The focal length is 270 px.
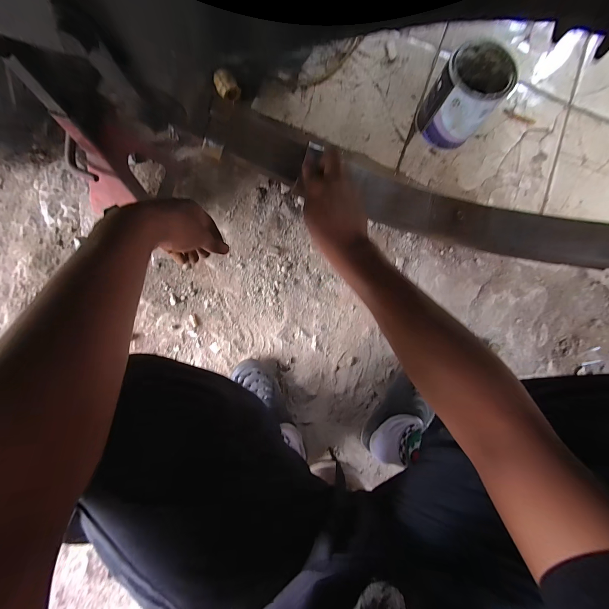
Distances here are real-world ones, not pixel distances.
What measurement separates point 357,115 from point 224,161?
0.354m

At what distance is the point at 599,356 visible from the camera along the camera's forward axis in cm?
68.1

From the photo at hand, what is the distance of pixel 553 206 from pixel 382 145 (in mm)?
480

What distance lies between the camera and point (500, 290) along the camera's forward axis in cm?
65.5

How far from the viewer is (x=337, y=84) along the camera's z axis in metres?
0.682

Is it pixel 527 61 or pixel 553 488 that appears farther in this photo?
pixel 527 61

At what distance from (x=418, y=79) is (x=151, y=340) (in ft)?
3.039

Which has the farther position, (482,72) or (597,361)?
(597,361)

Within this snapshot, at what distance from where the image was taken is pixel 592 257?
408 mm

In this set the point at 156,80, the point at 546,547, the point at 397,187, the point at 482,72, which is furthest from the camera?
the point at 482,72

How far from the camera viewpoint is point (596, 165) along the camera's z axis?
0.708 metres

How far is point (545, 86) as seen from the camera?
718 millimetres

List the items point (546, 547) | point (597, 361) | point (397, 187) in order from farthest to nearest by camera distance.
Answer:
point (597, 361) > point (397, 187) > point (546, 547)

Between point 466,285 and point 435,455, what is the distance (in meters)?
0.401

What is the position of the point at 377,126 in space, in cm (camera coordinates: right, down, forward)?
(18.5, -45.0, 68.8)

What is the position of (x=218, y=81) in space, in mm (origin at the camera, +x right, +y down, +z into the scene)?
(-191, -496, 604)

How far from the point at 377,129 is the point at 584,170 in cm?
55.0

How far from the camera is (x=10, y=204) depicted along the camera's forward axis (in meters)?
0.629

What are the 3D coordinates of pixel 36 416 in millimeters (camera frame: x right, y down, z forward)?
(-169, 71, 171)

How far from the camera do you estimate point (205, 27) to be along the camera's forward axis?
0.599 metres

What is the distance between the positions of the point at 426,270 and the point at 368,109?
43.2cm

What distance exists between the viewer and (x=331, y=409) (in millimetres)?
642

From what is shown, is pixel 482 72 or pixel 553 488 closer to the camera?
pixel 553 488
